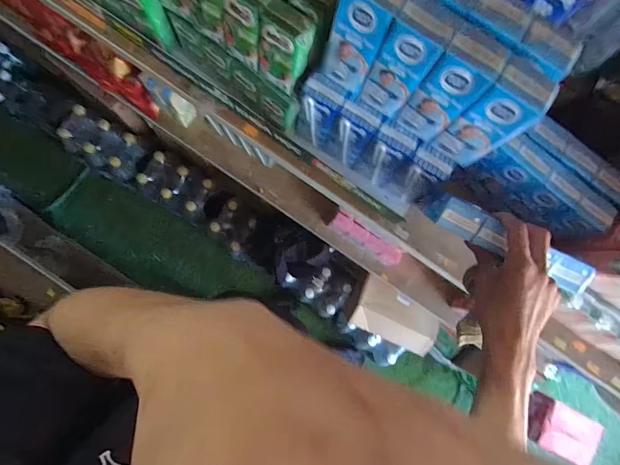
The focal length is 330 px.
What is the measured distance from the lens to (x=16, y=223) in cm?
120.7

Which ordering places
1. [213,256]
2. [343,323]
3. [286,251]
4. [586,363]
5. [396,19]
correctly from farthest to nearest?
[213,256], [343,323], [286,251], [586,363], [396,19]

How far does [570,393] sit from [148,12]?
2205mm

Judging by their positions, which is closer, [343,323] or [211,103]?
[211,103]

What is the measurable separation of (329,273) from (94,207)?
3.421 ft

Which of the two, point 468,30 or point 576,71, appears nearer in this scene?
point 468,30

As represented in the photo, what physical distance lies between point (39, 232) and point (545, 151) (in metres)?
1.621

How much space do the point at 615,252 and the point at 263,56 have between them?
0.486 metres

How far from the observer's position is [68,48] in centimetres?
82.6

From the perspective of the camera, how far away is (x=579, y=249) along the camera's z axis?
0.453 meters

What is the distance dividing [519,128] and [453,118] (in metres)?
0.061

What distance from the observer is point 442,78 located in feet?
0.982

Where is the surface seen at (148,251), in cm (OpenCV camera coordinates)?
(-70.0, 8.0, 142.3)

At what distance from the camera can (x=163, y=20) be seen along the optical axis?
0.426 m

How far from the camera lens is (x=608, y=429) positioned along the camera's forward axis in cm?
163.0

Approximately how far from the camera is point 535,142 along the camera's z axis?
1.355 feet

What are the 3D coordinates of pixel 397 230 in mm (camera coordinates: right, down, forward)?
(134, -3, 504)

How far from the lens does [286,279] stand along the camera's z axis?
1103 mm

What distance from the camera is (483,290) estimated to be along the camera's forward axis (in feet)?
1.280

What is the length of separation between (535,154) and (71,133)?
1309 millimetres

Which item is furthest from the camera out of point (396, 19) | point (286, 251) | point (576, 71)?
point (286, 251)

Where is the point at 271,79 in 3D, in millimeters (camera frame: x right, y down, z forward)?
(-47, -188, 404)

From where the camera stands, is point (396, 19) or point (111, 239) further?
point (111, 239)
